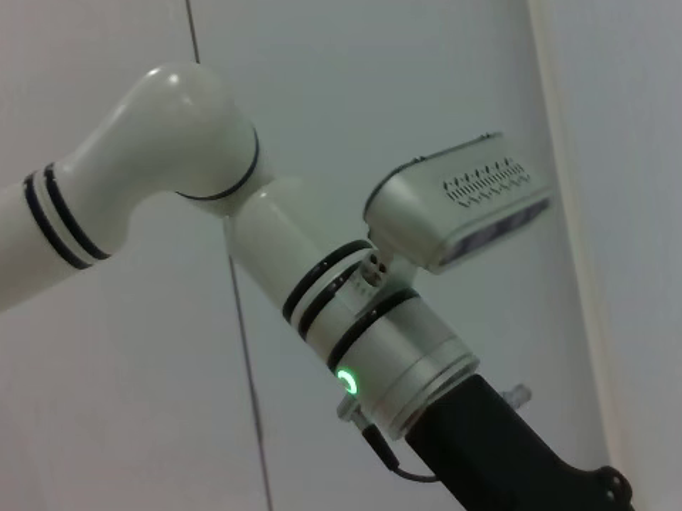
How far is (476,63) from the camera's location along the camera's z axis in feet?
3.01

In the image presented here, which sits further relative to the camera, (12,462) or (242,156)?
(12,462)

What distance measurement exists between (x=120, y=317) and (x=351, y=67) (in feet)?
1.10

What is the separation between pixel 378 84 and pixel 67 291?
36.6 centimetres

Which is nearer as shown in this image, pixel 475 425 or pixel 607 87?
pixel 475 425

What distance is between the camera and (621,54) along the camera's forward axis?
0.81m

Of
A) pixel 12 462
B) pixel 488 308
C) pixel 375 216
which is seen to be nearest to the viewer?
pixel 375 216

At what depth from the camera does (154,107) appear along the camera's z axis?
1.420ft

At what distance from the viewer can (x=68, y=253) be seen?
1.499 ft

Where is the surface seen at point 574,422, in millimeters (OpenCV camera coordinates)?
(254, 182, 938)

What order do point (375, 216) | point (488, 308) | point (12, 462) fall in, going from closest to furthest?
point (375, 216)
point (12, 462)
point (488, 308)

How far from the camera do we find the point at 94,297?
2.575 ft

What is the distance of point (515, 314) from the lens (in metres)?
0.92

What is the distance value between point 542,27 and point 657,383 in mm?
390

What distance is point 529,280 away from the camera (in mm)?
928

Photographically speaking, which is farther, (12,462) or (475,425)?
(12,462)

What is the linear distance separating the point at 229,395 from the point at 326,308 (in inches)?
15.65

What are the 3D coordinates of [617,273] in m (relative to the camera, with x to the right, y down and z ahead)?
(0.282, 0.018, 0.877)

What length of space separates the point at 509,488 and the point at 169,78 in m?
0.26

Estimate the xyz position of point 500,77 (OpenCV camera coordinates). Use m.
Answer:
(0.173, -0.193, 0.926)

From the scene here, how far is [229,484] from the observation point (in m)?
0.82

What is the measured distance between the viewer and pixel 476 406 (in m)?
0.43

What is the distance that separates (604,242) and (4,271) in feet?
2.04
